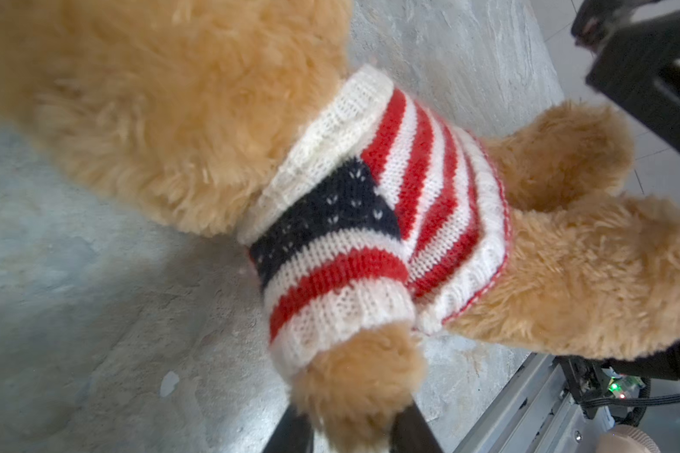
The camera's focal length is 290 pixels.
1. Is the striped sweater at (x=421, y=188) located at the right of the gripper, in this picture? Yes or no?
yes
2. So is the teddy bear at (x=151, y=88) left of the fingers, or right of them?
It's left for the teddy bear at (x=151, y=88).
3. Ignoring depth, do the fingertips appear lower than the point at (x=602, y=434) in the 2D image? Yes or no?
No.
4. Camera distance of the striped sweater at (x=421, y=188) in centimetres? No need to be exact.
The depth is 10 centimetres.
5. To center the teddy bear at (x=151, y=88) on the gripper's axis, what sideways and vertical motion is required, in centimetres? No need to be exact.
The gripper should go 5 centimetres to the left and 8 centimetres up.
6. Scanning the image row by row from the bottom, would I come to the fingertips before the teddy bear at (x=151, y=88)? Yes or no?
Yes.
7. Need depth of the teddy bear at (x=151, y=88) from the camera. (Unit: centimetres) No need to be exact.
Its depth is about 7 centimetres.
